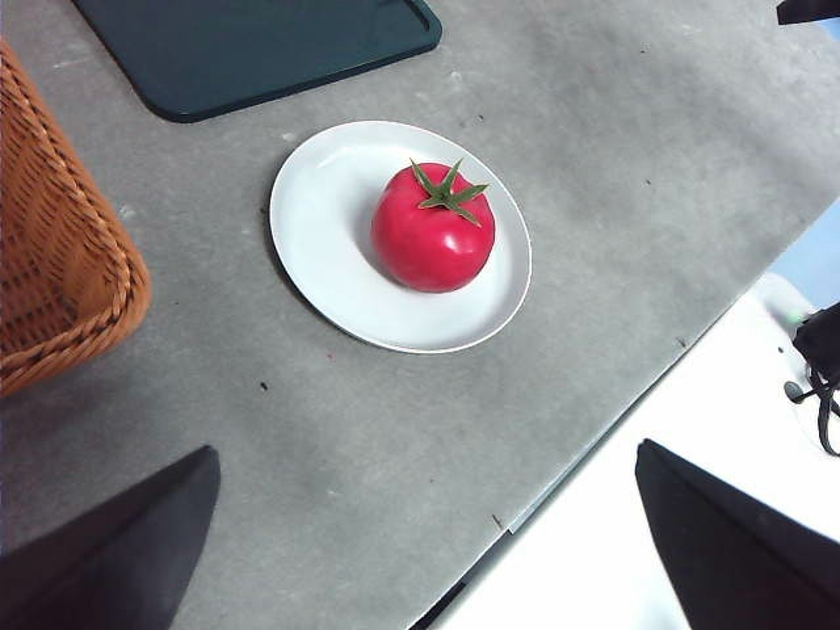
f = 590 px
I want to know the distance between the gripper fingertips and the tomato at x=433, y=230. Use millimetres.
Estimated at 259 millimetres.
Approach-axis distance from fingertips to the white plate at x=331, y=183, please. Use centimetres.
The white plate at x=331, y=183: 32.3 centimetres.
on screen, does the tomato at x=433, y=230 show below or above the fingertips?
In the picture, the tomato at x=433, y=230 is above the fingertips.
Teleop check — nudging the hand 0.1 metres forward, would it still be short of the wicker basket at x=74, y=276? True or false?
True.
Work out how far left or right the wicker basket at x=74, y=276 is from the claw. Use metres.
My estimate is 0.184 metres to the left.
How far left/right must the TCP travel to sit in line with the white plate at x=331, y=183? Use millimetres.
Around 71 millimetres to the left.
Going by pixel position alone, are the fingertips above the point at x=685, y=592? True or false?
True.
